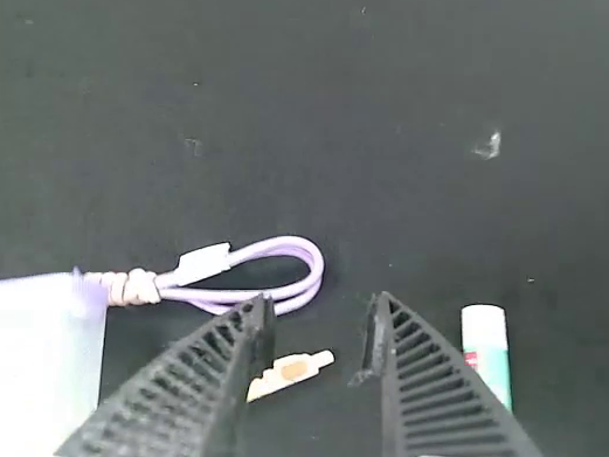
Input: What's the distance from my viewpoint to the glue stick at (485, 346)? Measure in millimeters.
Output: 263 mm.
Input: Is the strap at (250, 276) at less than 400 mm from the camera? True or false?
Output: true
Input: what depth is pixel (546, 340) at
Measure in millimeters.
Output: It's roughly 277 mm from the lens.
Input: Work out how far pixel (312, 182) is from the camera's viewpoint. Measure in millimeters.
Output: Roughly 317 mm from the viewpoint.
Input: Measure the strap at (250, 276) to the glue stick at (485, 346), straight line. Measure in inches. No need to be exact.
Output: approx 5 in
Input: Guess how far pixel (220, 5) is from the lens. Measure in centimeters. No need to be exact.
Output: I'd estimate 37 cm.
